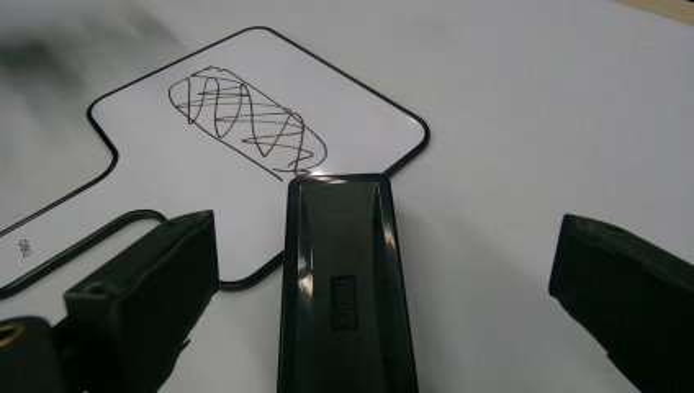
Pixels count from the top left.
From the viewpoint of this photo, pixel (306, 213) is 16.0 cm away.
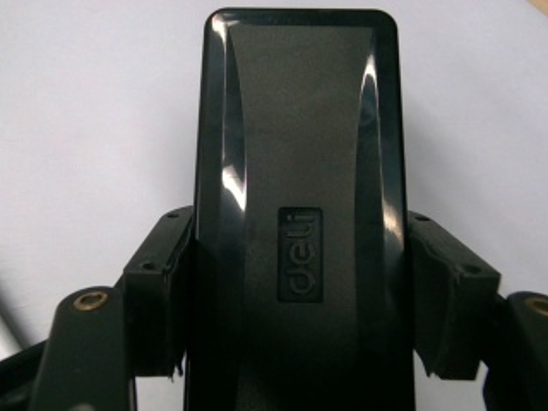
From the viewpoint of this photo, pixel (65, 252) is 14.1 cm away.
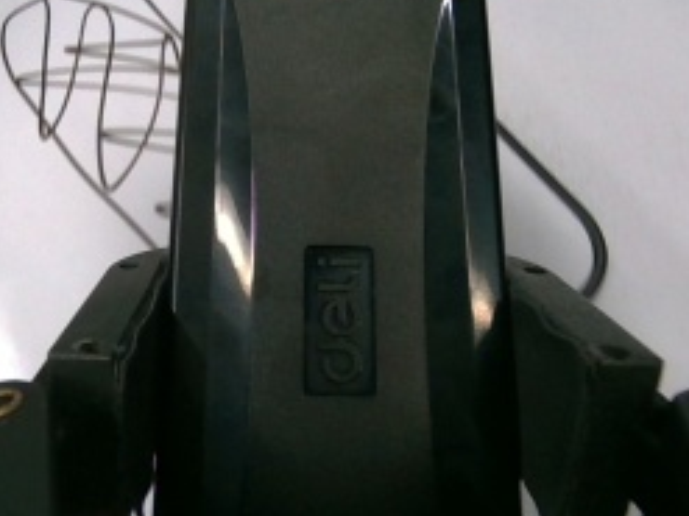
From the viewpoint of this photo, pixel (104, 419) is 5.9 cm away.
